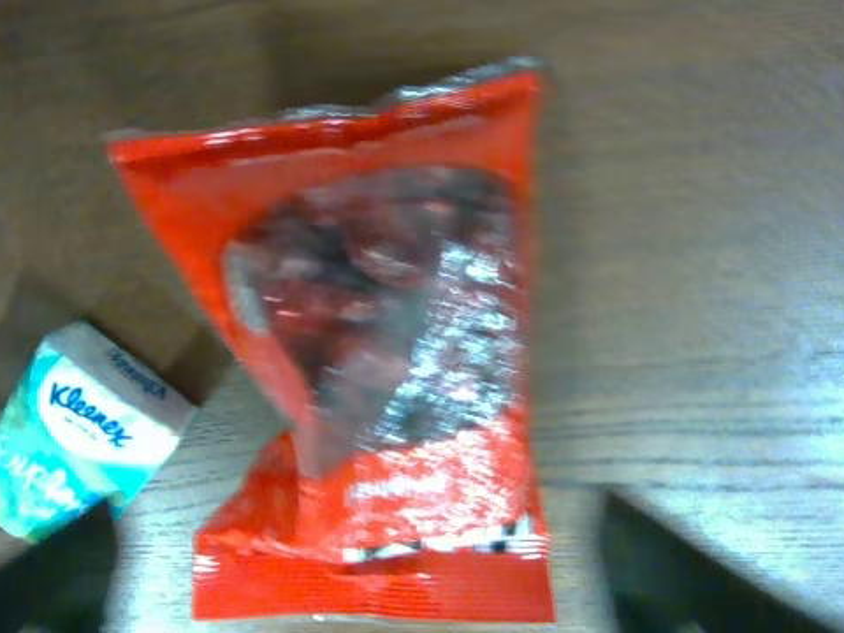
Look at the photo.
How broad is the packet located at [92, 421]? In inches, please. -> 2.0 inches
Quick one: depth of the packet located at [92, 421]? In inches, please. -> 7.1 inches
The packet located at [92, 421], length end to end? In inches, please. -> 2.9 inches
